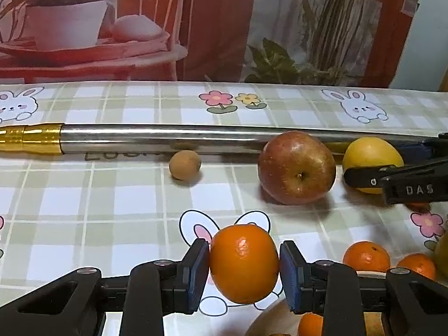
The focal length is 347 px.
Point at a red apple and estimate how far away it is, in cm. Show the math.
Position in the image: (296, 168)
Edges: (258, 170), (335, 165)
Span in the image = √((335 − 258)² + (170 − 165)²) = 77 px
Actual span ≈ 6.0 cm
Depth = focal length × actual span / span in the image = 347 × 6.0 / 77 = 27.0 cm
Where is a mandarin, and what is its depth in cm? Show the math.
Position in the image: (244, 263)
Edges: (244, 224), (244, 304)
Span in the image = 304 − 224 = 80 px
Actual span ≈ 3.3 cm
Depth = focal length × actual span / span in the image = 347 × 3.3 / 80 = 14.3 cm
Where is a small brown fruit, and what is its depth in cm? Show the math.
Position in the image: (184, 166)
Edges: (184, 149), (184, 183)
Span in the image = 183 − 149 = 34 px
Actual span ≈ 2.7 cm
Depth = focal length × actual span / span in the image = 347 × 2.7 / 34 = 27.6 cm
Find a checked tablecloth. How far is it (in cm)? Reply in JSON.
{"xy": [63, 203], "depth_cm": 24.1}
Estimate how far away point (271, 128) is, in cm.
31.0
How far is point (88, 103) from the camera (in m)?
0.35
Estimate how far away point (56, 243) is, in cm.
21.4
